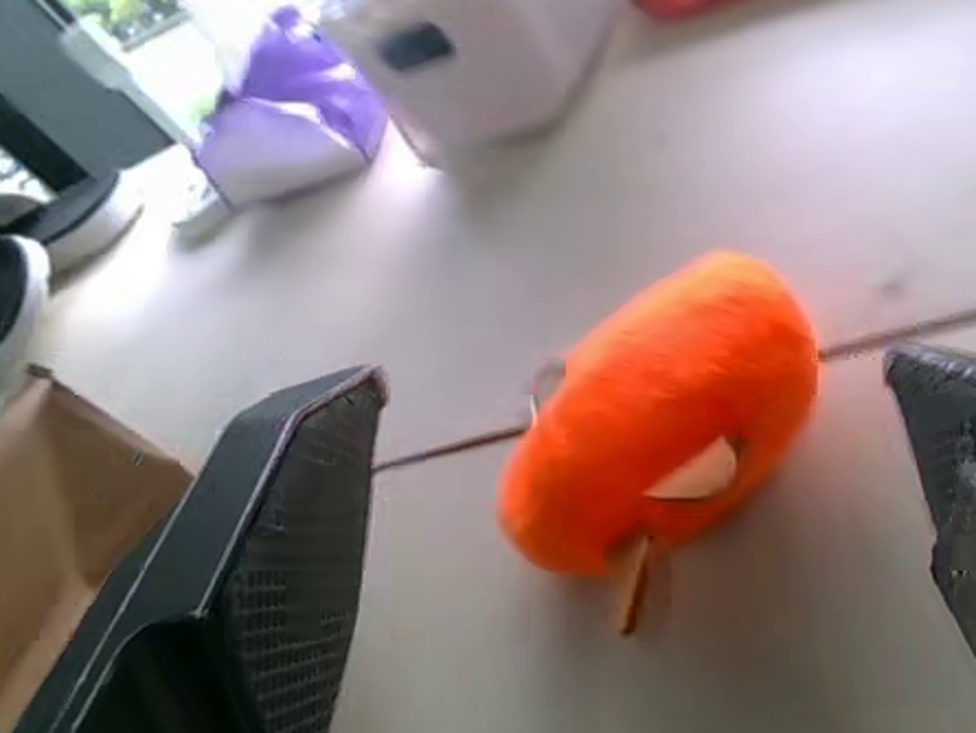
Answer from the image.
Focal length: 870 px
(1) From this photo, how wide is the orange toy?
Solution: 2.0 inches.
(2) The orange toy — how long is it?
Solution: 3.4 inches.
